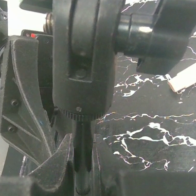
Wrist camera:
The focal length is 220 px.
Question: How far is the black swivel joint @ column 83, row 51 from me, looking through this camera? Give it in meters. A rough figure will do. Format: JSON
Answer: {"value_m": 0.07}

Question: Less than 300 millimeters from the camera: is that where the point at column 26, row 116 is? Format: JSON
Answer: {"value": true}

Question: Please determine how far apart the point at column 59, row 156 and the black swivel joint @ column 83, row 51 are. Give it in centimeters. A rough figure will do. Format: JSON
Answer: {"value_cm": 5}

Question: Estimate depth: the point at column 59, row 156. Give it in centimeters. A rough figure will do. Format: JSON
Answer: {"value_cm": 10}

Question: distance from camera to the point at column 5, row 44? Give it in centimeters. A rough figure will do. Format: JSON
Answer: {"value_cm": 25}

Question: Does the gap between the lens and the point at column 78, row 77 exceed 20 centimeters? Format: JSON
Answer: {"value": false}

